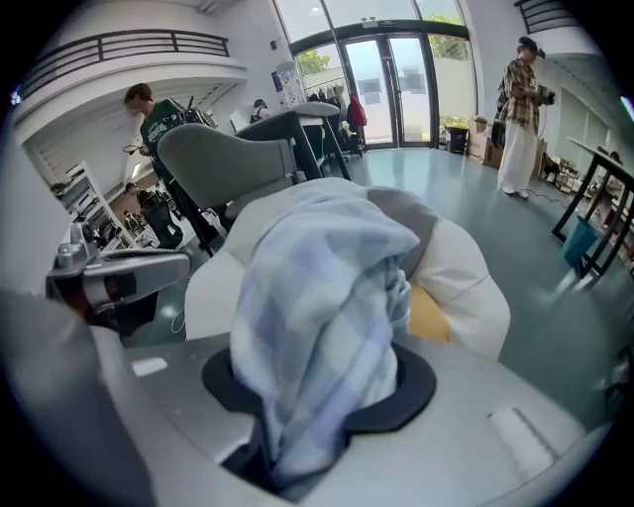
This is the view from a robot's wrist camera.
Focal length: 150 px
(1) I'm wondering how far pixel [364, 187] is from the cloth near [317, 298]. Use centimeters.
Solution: 48.7 cm
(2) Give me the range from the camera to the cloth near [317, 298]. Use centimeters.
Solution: 7.7 cm
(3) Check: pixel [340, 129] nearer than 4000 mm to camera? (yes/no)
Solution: yes
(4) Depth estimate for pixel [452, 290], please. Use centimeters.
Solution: 30.5 cm
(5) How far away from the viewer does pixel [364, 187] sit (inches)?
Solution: 18.7 in
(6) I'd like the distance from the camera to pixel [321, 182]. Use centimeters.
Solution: 44.5 cm
